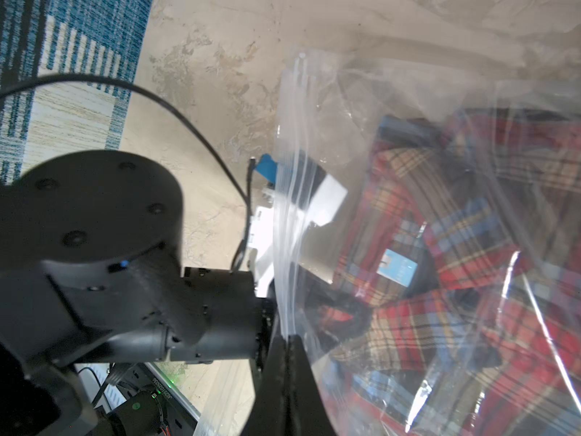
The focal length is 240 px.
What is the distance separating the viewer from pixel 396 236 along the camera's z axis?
0.732 feet

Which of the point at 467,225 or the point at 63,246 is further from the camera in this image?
the point at 467,225

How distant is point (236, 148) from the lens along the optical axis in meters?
0.33

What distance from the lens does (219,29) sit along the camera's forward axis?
34.4cm

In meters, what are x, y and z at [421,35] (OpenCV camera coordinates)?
(0.126, -0.163, 0.236)

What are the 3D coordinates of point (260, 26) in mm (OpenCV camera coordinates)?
(-39, -230, 314)

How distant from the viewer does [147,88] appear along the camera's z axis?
0.41 meters

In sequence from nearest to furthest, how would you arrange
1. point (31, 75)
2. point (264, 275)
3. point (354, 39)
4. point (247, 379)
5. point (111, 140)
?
point (264, 275) → point (354, 39) → point (247, 379) → point (31, 75) → point (111, 140)

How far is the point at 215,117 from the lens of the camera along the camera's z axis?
0.35m

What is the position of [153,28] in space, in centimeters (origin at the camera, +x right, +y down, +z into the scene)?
(-23.1, -29.7, 40.5)

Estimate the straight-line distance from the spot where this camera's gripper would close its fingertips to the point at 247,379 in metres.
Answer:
0.28

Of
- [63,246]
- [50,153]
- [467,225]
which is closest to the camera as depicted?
[63,246]

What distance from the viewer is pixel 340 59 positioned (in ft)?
0.88

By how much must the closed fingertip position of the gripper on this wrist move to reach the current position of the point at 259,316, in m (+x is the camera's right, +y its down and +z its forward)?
(-0.019, 0.008, 0.059)

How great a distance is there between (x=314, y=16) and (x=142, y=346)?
0.34m

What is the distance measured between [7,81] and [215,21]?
1.035 feet

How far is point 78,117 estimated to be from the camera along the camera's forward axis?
43.0 centimetres

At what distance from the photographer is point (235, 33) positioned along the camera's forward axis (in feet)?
1.09

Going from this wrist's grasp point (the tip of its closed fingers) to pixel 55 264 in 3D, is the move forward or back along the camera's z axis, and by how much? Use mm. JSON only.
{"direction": "back", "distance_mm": 20}

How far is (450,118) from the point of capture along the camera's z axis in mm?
226

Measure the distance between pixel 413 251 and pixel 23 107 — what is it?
0.57 metres

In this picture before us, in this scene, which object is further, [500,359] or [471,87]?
[471,87]

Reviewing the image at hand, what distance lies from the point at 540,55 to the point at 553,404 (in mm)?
245

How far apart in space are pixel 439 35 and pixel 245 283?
10.61 inches

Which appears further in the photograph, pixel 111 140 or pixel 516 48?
pixel 111 140

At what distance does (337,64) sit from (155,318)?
0.28m

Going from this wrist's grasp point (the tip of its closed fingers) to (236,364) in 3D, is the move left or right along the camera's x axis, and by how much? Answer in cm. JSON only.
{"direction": "left", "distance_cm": 7.2}
